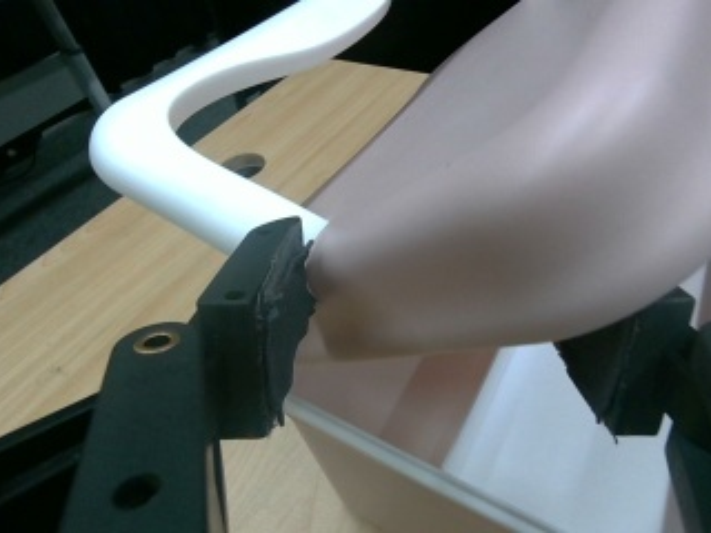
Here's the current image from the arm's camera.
### depth of the point at (561, 298)
No need to be exact.
I'd say 6 cm.

### depth from camera for the point at (158, 278)
No need to be exact.
That's 42 cm.

### Compare the depth of the point at (14, 109) and the point at (494, 285); which is closer to the camera?
The point at (494, 285) is closer.

### Which is at a greater distance from the camera, the point at (672, 305) or the point at (261, 474)?
The point at (261, 474) lies farther out.

### Camera distance of the point at (125, 154)? No need to be exact.
Approximately 12 cm.

### In the actual world, the point at (125, 154) is how far from the point at (672, 305)? No need to be exact.
Roughly 12 cm in a straight line.

